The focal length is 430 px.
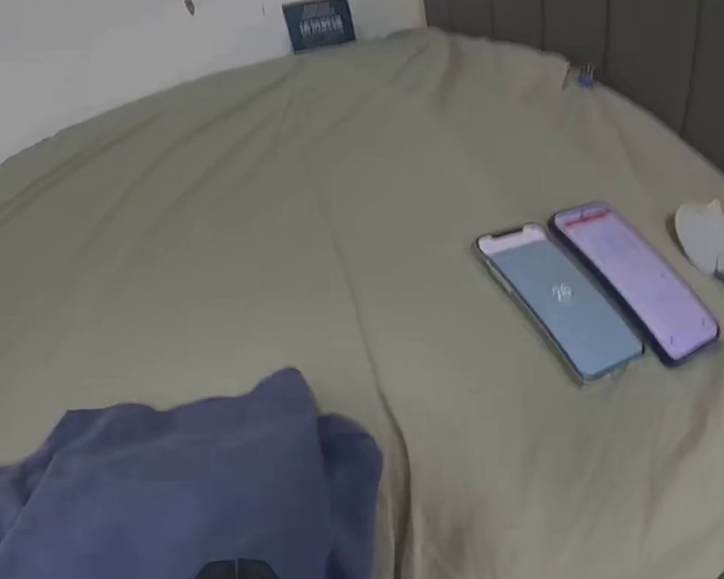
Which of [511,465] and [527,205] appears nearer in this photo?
[511,465]

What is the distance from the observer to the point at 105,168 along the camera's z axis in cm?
57.4

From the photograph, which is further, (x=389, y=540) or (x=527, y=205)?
(x=527, y=205)

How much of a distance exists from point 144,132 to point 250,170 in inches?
13.59

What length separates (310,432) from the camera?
231 mm

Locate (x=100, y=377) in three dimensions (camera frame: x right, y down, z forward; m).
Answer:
(-0.191, 0.060, 0.265)

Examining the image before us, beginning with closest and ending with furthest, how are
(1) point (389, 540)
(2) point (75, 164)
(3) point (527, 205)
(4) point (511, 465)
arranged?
1. (1) point (389, 540)
2. (4) point (511, 465)
3. (3) point (527, 205)
4. (2) point (75, 164)

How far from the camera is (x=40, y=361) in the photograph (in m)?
0.276

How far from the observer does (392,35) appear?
31.89 inches

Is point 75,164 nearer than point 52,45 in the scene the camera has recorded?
Yes

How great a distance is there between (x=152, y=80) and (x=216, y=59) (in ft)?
0.580

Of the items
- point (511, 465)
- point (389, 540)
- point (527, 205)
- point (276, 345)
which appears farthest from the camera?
point (527, 205)

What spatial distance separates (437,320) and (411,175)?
0.212m

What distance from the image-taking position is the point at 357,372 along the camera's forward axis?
0.900 ft

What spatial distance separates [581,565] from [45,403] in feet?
1.249

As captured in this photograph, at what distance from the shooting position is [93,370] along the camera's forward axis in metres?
0.271

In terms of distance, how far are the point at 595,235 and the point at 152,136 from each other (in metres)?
0.664

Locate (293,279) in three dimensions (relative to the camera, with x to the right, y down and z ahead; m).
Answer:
(-0.055, -0.009, 0.343)

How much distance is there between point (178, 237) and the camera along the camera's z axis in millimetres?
398

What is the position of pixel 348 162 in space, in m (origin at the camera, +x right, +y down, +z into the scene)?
(-0.010, -0.148, 0.493)

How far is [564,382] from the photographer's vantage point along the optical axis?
0.897 feet

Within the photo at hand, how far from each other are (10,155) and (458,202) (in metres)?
1.080

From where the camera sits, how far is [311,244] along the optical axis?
1.235 feet
